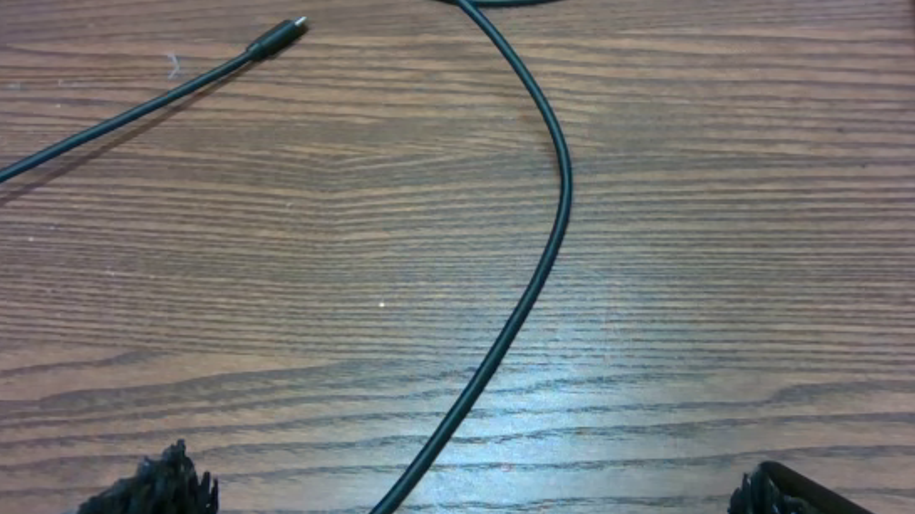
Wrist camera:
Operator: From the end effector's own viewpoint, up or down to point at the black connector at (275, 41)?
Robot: up
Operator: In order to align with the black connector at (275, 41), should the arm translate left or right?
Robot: left
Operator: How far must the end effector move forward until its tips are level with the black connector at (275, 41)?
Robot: 21.4 cm
